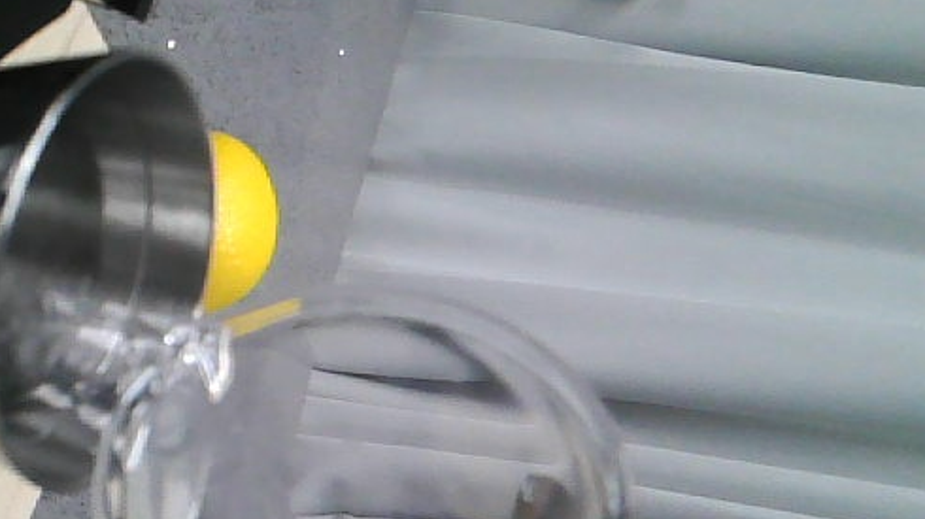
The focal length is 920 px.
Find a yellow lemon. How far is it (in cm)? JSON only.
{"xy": [242, 244], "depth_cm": 33.9}
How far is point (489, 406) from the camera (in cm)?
11.4
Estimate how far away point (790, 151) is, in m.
0.74
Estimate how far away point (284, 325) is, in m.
0.11
